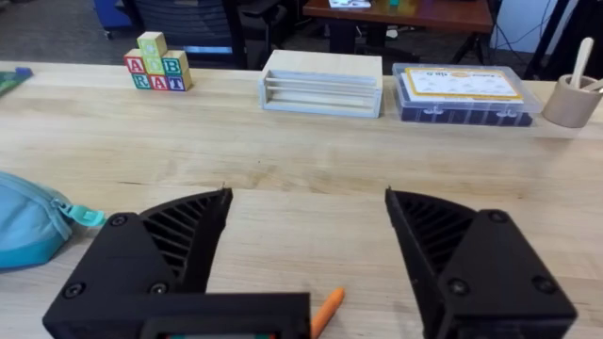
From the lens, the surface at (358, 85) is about five hundred twenty-one millimetres away.
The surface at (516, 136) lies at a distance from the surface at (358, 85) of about two hundred thirty-five millimetres.
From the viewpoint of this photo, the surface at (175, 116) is five hundred twenty-eight millimetres away.
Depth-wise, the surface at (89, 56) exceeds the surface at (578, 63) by two thousand one hundred eighty millimetres.
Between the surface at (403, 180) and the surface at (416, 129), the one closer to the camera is the surface at (403, 180).
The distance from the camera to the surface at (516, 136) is four hundred eighty-seven millimetres.
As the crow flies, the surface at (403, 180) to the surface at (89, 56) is three thousand twenty millimetres.
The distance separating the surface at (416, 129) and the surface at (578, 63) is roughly two hundred fifty-six millimetres.
